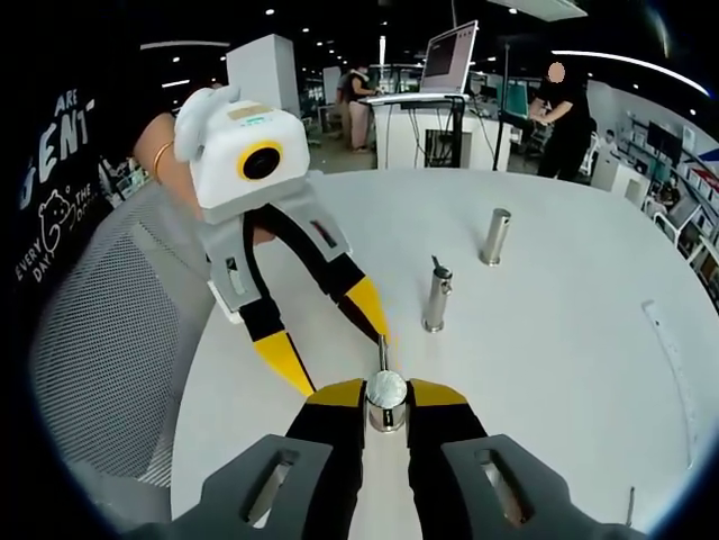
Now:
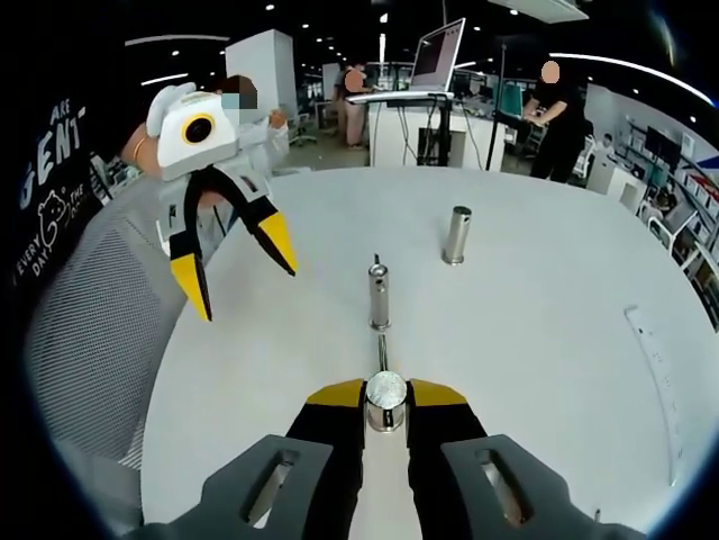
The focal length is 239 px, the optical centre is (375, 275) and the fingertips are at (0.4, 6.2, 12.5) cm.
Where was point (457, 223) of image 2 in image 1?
[497, 225]
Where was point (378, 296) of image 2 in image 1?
[440, 298]
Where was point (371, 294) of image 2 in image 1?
[432, 296]
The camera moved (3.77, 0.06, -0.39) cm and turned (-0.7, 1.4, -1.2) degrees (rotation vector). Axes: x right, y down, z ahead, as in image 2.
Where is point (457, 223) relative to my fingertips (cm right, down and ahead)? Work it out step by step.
Match in image 1: (497, 225)
Lens distortion: too large to triangulate
Estimated depth ≈ 22.3 cm
Right of the camera ≈ 8.2 cm
Down from the camera ≈ -5.1 cm
Offset = (right, down, depth) - fingertips = (8.2, -5.1, 22.3) - (0.4, 6.2, 12.5) = (7.8, -11.3, 9.8) cm
Between the fingers? no
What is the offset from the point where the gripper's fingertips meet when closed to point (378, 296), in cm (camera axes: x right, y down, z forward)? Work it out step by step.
Match in image 1: (440, 298)
Lens distortion: small
Without the rotation = (440, 298) rotated by (0.7, -1.4, 1.2) degrees = (433, 296)
Shift in x = 433 - 378 = 55 px
Pixels from centre = 433 - 375 = 58 px
Depth = (focal length * move right - pixels from centre * move ahead) / shift = (239 * 3.77 - 58 * (-0.39)) / 55 = (901.03 - (-22.62)) / 55 = 923.65 / 55 = 16.8 cm
Right of the camera = (x - centre x) * depth / focal length = (378 - 375) * 16.8 / 239 = 0.2 cm
Down from the camera = (y - centre y) * depth / focal length = (296 - 275) * 16.8 / 239 = 1.5 cm
Offset = (right, down, depth) - fingertips = (0.2, 1.5, 16.8) - (0.4, 6.2, 12.5) = (-0.2, -4.7, 4.3) cm
Between the fingers? no
